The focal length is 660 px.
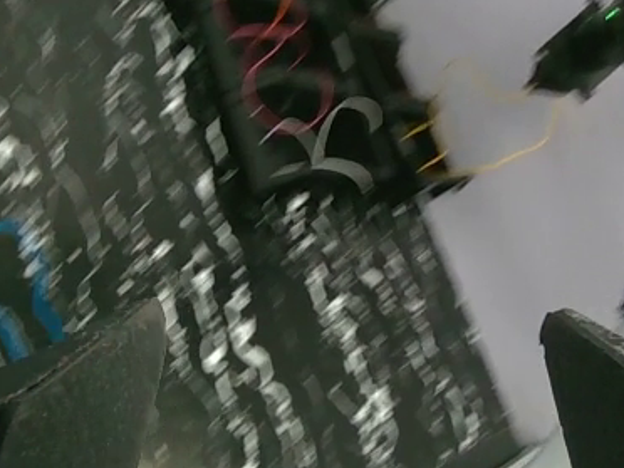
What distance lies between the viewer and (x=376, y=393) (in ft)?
2.354

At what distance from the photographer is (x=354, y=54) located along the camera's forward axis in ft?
2.810

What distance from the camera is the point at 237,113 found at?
27.92 inches

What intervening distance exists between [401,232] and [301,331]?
0.860ft

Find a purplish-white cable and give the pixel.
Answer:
[338,166]

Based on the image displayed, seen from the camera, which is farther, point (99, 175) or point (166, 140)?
point (166, 140)

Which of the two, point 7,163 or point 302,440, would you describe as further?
point 302,440

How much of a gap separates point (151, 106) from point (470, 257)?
523 millimetres

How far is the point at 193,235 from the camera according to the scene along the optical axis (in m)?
0.643

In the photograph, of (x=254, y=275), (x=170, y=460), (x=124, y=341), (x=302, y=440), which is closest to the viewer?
(x=124, y=341)

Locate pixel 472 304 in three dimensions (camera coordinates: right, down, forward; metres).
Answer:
(0.231, 0.101, 0.925)

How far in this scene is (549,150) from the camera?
0.882 metres

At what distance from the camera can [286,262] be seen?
0.710 meters

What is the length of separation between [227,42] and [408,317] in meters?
0.390

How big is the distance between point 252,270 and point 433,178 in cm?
29.8

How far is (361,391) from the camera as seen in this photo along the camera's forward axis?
2.301ft

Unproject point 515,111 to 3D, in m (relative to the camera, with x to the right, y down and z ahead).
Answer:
(0.292, -0.175, 0.915)

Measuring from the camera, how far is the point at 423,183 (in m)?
0.829
